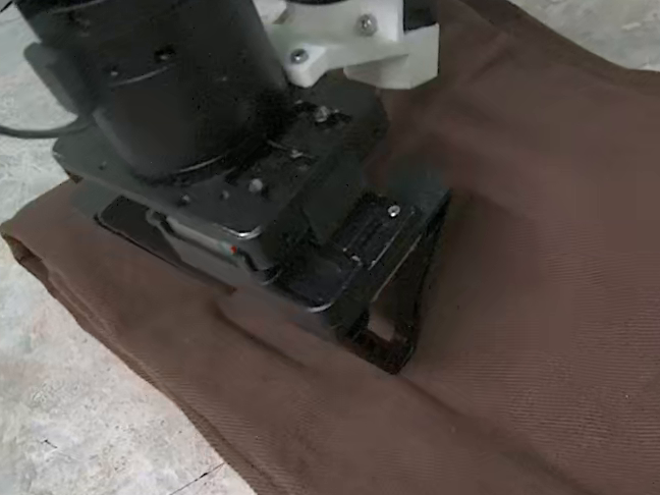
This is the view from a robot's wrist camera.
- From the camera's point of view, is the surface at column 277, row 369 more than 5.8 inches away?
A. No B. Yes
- B
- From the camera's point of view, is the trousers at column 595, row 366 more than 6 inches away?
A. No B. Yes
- B
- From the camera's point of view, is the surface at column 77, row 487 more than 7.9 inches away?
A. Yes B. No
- A
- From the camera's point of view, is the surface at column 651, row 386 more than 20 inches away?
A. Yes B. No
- B
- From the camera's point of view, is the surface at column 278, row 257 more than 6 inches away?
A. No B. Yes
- B
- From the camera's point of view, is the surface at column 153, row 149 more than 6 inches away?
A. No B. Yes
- B
